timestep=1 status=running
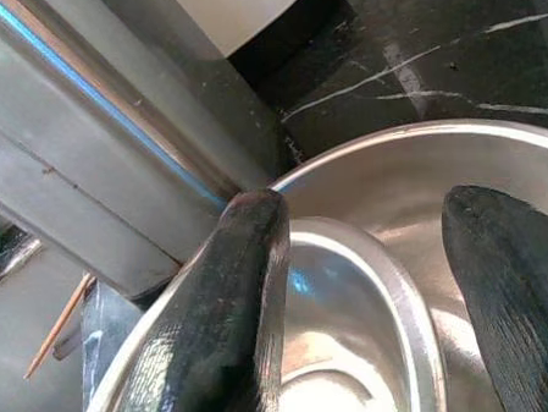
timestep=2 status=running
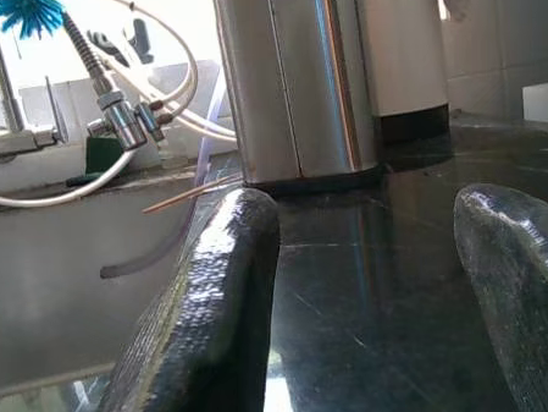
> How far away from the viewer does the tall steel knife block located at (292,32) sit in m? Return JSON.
{"answer_m": 0.36}
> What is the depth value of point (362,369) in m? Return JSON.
{"answer_m": 0.17}
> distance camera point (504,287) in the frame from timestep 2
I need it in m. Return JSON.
{"answer_m": 0.08}
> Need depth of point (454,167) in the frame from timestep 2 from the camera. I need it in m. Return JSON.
{"answer_m": 0.39}
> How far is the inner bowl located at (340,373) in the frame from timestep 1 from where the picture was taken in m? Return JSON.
{"answer_m": 0.16}
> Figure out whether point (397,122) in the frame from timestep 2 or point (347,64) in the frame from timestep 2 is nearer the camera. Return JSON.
{"answer": "point (347,64) in the frame from timestep 2"}
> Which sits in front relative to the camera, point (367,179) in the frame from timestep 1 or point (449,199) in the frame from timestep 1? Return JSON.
{"answer": "point (449,199) in the frame from timestep 1"}
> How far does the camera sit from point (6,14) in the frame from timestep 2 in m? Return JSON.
{"answer_m": 0.43}
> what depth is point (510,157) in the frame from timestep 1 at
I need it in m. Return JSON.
{"answer_m": 0.14}
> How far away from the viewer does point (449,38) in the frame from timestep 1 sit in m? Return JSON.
{"answer_m": 0.26}
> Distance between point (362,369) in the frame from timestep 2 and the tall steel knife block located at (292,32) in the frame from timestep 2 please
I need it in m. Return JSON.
{"answer_m": 0.27}
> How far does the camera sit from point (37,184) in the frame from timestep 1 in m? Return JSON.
{"answer_m": 0.23}
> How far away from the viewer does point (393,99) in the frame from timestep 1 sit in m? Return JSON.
{"answer_m": 0.25}
